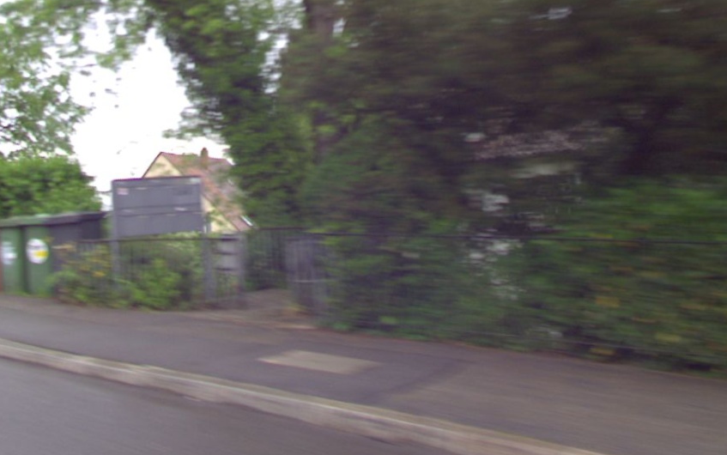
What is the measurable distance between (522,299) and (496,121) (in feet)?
5.10

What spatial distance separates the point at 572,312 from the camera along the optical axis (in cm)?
716

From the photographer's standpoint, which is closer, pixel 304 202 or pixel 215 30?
pixel 215 30

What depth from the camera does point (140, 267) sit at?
983 centimetres

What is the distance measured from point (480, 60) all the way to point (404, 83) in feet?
3.47

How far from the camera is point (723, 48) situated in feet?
21.6

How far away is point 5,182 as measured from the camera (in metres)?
11.8

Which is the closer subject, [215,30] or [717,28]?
[717,28]

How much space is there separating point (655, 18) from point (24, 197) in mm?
8651

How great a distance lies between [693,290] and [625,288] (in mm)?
457

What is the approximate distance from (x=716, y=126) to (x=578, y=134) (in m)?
1.36

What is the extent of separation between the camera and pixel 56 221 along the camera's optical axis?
9896 millimetres

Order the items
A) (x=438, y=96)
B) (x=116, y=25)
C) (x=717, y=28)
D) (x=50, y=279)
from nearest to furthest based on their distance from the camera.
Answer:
(x=717, y=28) → (x=438, y=96) → (x=50, y=279) → (x=116, y=25)

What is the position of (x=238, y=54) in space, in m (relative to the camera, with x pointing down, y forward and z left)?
(-2.56, 12.83, 1.93)

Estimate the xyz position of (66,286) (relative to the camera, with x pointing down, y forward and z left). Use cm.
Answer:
(68, 959, 344)

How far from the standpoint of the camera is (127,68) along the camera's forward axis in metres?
12.4

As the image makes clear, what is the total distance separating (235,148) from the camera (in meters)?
13.2

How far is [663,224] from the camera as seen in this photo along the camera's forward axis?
6720 mm

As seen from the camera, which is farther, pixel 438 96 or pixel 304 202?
pixel 304 202

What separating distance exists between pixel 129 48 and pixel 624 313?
28.1 ft

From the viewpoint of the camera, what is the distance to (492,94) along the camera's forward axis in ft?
25.5

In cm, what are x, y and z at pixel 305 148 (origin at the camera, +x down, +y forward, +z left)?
(-124, 1384, 97)

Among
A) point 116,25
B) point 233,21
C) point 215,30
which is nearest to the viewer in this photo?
point 215,30
